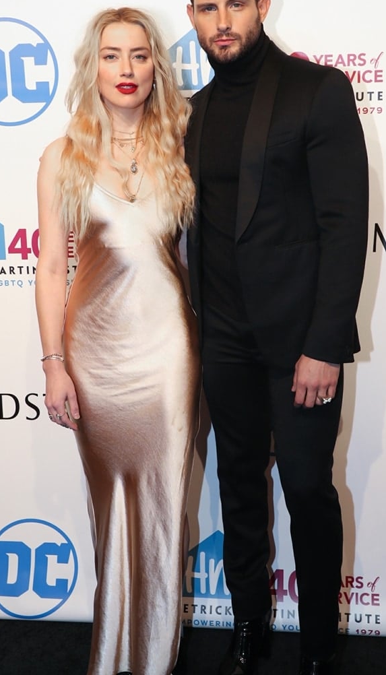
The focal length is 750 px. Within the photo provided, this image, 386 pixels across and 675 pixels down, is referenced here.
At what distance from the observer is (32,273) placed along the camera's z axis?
2490 mm

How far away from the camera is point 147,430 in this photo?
200cm

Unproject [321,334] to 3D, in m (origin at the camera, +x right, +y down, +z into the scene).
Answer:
(0.31, -0.01, 1.79)

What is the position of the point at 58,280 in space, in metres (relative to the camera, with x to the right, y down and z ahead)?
(-0.37, -0.16, 2.07)

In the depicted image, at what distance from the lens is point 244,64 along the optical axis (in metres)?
1.88

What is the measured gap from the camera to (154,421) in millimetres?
1999

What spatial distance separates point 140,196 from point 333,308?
0.59 metres

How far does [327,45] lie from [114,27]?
665 mm

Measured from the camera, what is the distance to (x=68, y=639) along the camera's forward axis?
8.14 ft

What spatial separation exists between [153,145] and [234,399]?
72cm

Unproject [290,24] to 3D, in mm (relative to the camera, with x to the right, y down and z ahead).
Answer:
(291, -931, 2232)

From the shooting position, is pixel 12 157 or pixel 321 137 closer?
pixel 321 137

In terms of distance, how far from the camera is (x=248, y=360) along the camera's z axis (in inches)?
79.5

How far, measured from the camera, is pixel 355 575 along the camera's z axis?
2.49 metres

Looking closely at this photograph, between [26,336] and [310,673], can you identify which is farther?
[26,336]

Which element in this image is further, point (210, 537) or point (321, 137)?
point (210, 537)

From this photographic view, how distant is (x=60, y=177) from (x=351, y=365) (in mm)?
1083

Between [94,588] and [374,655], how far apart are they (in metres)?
0.96

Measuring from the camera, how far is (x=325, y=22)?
7.27 feet

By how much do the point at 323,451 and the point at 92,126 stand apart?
3.45ft

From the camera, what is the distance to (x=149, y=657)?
6.61 feet
